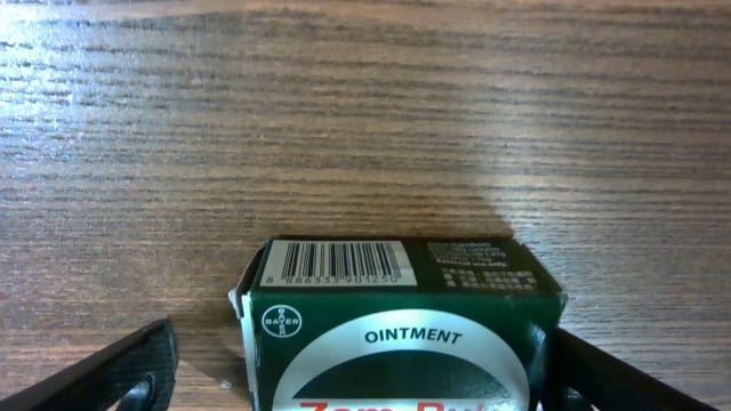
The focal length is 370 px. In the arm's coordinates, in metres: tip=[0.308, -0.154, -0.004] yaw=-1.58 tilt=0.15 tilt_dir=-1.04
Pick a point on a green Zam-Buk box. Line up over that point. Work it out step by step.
Green Zam-Buk box: at (404, 324)
Where the gripper would land: (361, 340)
Gap right in the picture ≈ 0.006 m
Gap up in the picture ≈ 0.019 m
Picture right, in the arm's axes = (cos(yaw), sin(yaw)) = (cos(-1.58), sin(-1.58)) = (-0.009, -1.000)
Picture up, in the arm's axes = (-sin(yaw), cos(yaw)) = (1.000, -0.009)
Move = gap right × picture right + gap up × picture up = 0.006 × (-0.009, -1.000) + 0.019 × (1.000, -0.009) = (0.019, -0.006) m
Target = tip + move = (0.308, -0.154) + (0.019, -0.006) = (0.327, -0.160) m
Length of the move = √(0.019² + (-0.006)²) = 0.01992 m
Lined up to begin with (within 0.02 m)? 0.01992 < 0.02, so yes
